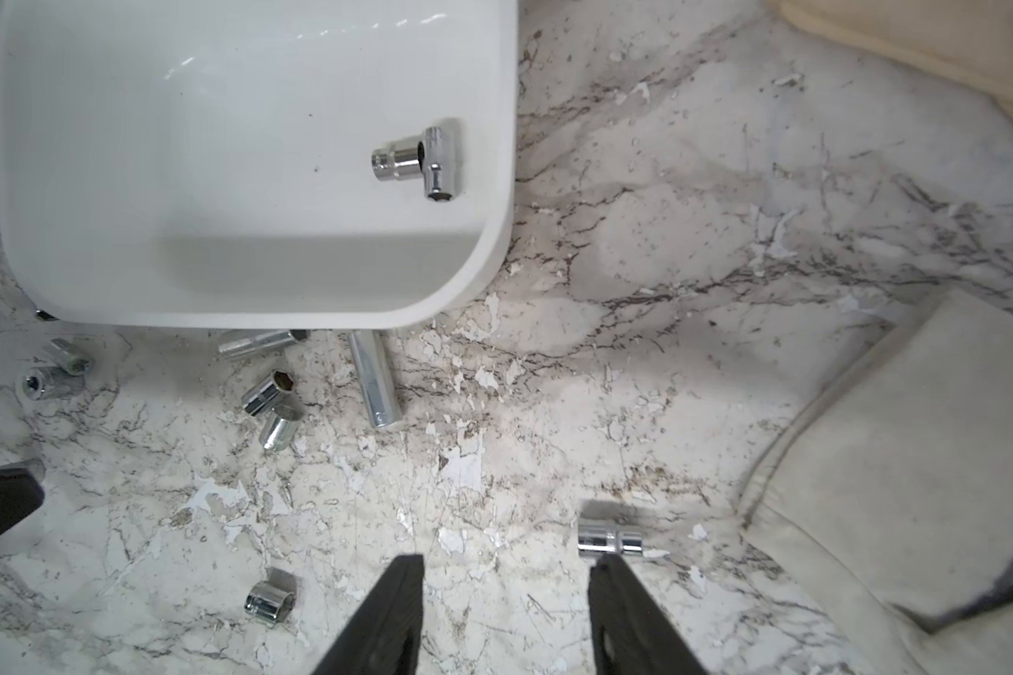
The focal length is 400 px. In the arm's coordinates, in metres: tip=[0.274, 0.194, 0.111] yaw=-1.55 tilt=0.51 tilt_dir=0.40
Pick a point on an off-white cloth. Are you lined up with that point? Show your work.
Off-white cloth: at (907, 486)
Where the gripper would land: (540, 464)
Error right in the picture ≈ 0.151 m
Error up in the picture ≈ 0.001 m
Picture right, in the arm's axes = (cos(yaw), sin(yaw)) = (cos(-1.55), sin(-1.55)) = (0.021, -1.000)
Picture up, in the arm's axes = (-sin(yaw), cos(yaw)) = (1.000, 0.021)
Move = error right * picture right + error up * picture up = 0.151 * (0.021, -1.000) + 0.001 * (1.000, 0.021) = (0.004, -0.151) m
Target = tip + move = (0.274, 0.194) + (0.004, -0.151) = (0.278, 0.043) m
Distance to move = sqrt(0.004^2 + (-0.151)^2) = 0.151 m
Lined up (within 0.02 m)? 0.151 >= 0.02, so no
